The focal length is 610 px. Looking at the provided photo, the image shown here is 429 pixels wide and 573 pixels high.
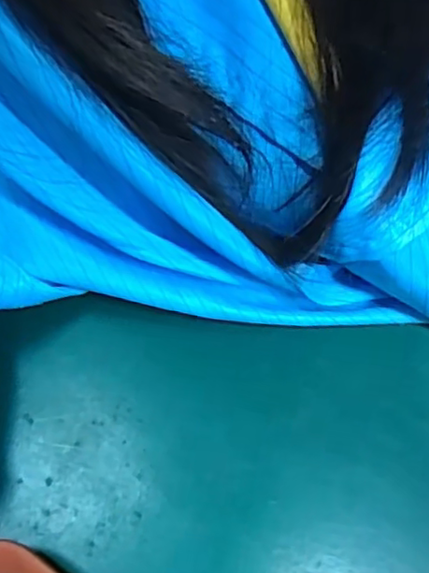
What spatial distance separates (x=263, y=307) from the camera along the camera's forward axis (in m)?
0.236

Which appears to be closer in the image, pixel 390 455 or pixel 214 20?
pixel 214 20

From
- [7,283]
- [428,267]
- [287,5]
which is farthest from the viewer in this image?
[7,283]

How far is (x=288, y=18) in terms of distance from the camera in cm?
18.2

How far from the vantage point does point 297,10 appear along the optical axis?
0.181 m

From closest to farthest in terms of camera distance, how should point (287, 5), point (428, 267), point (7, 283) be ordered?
1. point (287, 5)
2. point (428, 267)
3. point (7, 283)

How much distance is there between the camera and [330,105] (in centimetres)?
18.8

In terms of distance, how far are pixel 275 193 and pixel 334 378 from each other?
7.9 centimetres

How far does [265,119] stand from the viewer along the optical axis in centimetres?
20.0

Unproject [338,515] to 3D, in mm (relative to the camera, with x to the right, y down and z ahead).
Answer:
(46, 85, 215)

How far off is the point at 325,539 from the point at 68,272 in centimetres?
13.6

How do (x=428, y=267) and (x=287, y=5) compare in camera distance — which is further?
(x=428, y=267)

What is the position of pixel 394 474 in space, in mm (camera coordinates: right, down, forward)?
(69, 71, 220)

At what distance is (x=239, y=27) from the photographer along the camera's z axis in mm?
188

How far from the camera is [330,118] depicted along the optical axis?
0.189 metres

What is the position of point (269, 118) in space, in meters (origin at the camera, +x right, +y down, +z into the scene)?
(0.018, -0.051, 0.199)

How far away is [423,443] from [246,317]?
0.084 m

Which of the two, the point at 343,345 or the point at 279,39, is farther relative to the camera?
the point at 343,345

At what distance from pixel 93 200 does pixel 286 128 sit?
0.070 metres

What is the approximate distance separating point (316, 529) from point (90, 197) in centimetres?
14.3

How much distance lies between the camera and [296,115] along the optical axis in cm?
19.7

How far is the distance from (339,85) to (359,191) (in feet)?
0.099

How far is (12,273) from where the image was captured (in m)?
0.230
